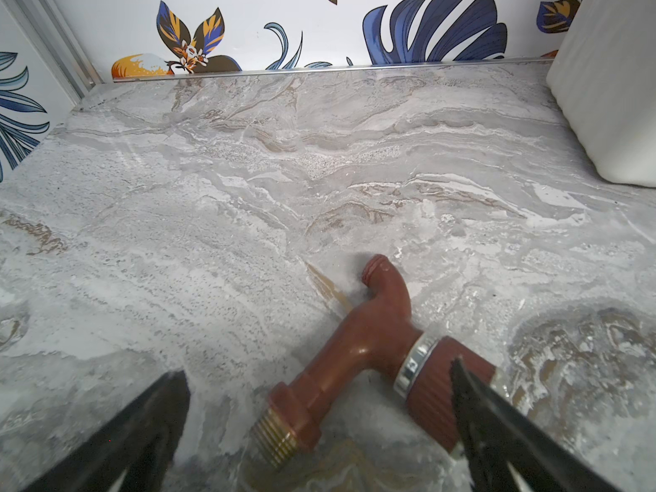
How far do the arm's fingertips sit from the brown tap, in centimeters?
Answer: 4.8
